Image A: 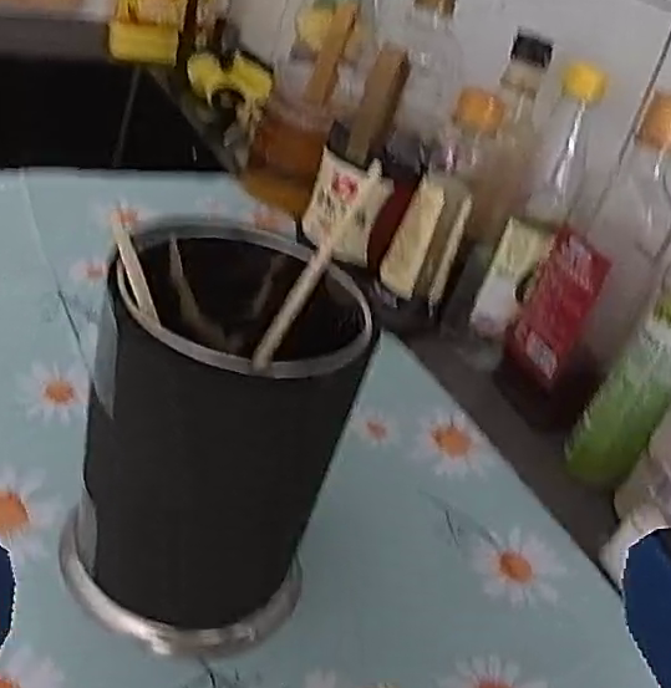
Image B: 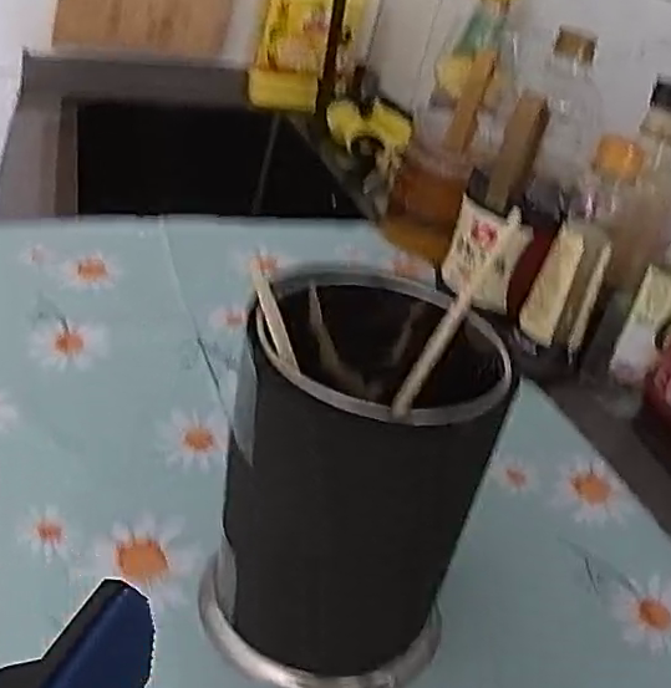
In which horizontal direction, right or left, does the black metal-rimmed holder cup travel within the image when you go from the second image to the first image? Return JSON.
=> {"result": "left"}
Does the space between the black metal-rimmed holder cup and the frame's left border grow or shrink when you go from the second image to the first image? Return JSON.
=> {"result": "shrink"}
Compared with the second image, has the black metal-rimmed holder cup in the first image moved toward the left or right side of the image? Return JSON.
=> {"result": "left"}
